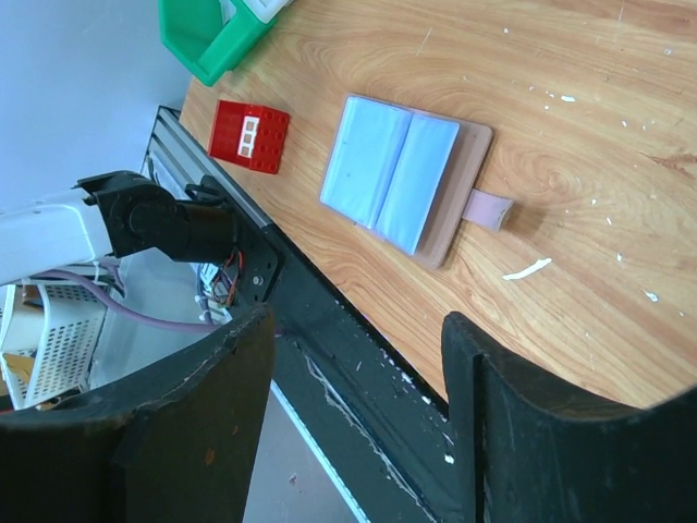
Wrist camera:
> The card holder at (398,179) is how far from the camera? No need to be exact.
Approximately 36 cm
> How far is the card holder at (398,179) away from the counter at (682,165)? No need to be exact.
Approximately 19 cm
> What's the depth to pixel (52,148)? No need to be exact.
Approximately 67 cm
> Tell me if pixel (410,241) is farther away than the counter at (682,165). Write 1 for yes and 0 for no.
1
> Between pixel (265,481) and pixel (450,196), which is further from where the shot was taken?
Pixel (265,481)
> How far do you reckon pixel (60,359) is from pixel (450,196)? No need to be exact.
Approximately 79 cm
